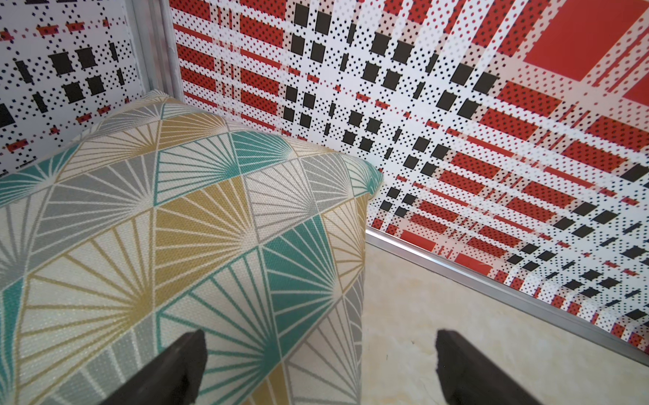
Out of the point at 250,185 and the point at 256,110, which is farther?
the point at 256,110

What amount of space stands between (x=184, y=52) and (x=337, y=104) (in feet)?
0.880

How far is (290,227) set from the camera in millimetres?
217

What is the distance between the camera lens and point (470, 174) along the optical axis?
402 mm

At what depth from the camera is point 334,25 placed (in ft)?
1.073

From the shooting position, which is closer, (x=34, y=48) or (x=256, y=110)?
(x=34, y=48)

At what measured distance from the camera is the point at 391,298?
1.277ft

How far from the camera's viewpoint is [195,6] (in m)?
0.359

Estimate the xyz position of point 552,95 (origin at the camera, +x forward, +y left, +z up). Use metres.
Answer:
(0.308, -0.276, 0.122)

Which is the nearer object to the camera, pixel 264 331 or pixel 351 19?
pixel 264 331

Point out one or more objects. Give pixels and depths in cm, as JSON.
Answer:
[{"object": "cushion", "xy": [152, 233], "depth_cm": 17.0}]

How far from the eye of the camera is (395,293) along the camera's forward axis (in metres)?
0.398

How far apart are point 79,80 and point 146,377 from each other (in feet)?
1.393

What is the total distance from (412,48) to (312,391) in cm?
35.8

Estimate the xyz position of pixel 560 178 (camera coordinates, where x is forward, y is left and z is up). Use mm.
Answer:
(366, -340, 32)

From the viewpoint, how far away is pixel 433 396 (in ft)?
1.018

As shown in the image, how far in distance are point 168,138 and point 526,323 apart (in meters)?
0.582

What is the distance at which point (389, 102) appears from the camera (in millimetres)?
368
